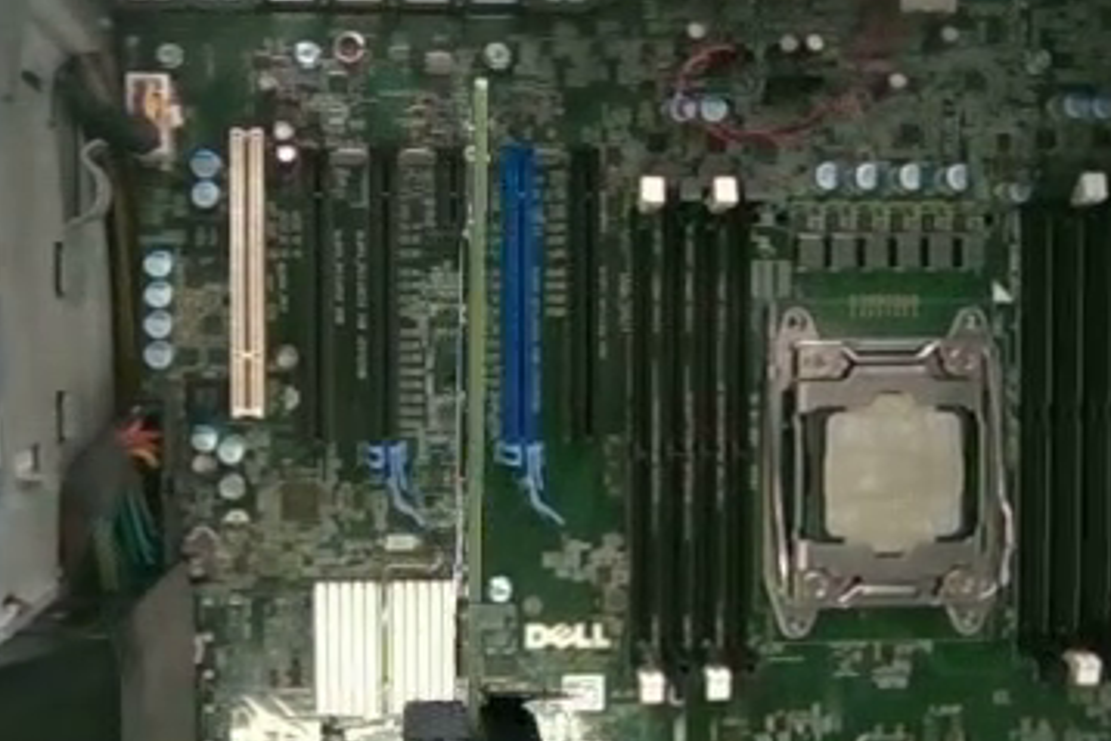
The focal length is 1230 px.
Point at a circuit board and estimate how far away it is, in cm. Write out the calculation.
Position in the image: (485, 265)
Edge pixels: (167, 473), (1019, 426)
Apparent size = sqrt((1019 - 167)**2 + (473 - 426)**2) = 853 px
Physical size ~ 26.5 cm
Distance from the camera = focal length * physical size / apparent size = 1230 * 26.5 / 853 = 38.2 cm
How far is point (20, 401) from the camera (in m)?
0.278
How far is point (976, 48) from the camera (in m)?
0.381
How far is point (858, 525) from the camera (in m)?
0.376
